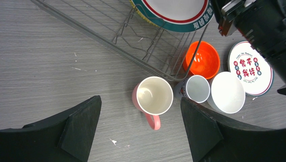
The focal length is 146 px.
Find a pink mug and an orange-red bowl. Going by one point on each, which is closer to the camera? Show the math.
Pink mug: at (155, 96), depth: about 38.8 cm
Orange-red bowl: at (202, 60), depth: about 44.1 cm
Comparison: 38.8 < 44.1
Answer: pink mug
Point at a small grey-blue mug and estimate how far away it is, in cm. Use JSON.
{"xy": [197, 88], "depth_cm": 37.5}
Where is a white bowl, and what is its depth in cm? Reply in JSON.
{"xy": [226, 92], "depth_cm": 43.0}
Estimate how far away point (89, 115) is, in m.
0.118
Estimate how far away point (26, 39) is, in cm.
35.3
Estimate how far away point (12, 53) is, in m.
0.340
